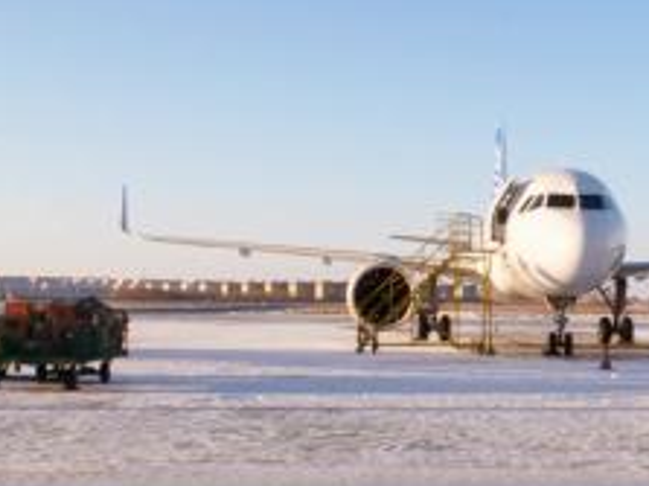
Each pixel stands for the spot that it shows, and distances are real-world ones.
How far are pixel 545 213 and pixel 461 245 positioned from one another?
5.45 m

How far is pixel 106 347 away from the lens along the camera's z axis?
778 inches

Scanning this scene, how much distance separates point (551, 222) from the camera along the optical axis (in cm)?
2536

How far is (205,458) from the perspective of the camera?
10961mm

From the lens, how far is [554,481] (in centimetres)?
934

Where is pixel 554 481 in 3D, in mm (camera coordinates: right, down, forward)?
(1808, 1879, 9344)

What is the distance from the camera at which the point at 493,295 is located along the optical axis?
31745 millimetres

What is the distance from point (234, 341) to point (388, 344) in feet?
14.9

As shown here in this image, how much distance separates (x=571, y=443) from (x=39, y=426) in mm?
5824

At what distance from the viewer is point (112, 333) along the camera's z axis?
803 inches

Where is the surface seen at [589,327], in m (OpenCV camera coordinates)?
(12.01, 3.78, 54.13)

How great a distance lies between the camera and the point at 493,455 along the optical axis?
10.9 meters

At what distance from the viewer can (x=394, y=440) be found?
12081 millimetres

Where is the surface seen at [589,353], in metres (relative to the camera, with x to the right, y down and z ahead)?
(6.66, 2.76, 29.97)

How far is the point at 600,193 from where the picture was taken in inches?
1020
